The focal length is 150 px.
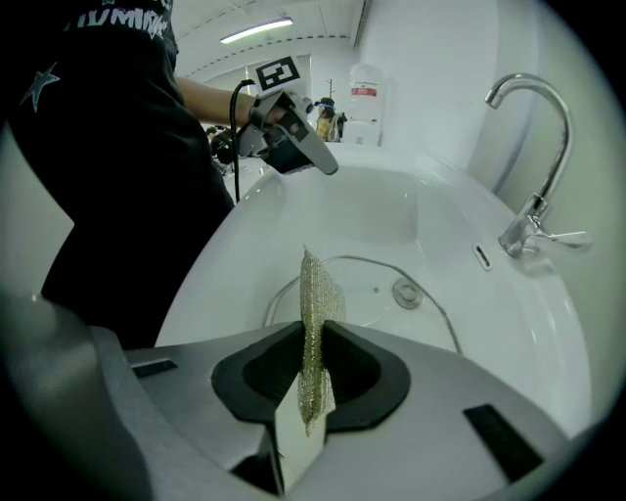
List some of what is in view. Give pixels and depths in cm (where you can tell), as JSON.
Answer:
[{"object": "tap", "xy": [533, 212]}, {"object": "lid", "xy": [386, 279], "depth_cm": 28.4}, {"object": "sink", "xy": [341, 210], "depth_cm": 41.2}]

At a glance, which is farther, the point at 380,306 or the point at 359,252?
the point at 359,252

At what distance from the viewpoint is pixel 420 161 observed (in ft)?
1.35

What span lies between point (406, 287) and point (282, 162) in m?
0.33

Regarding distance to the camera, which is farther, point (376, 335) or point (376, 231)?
point (376, 231)

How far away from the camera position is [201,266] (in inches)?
4.81

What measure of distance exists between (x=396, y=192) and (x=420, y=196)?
2.71 inches

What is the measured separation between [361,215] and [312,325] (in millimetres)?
362

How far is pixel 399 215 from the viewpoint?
39.8cm

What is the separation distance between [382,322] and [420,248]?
0.21 metres

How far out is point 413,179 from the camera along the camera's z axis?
0.35 m

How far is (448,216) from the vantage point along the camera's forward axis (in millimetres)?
248

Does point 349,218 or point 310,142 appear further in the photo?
point 349,218

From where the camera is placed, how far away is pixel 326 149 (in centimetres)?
18.2

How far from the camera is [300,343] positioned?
0.10m

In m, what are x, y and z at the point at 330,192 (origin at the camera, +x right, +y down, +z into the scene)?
(0.044, -0.161, 0.397)

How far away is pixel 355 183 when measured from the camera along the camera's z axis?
0.38 metres

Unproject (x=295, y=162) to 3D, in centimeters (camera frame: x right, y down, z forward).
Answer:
(-3.1, -14.3, 22.2)
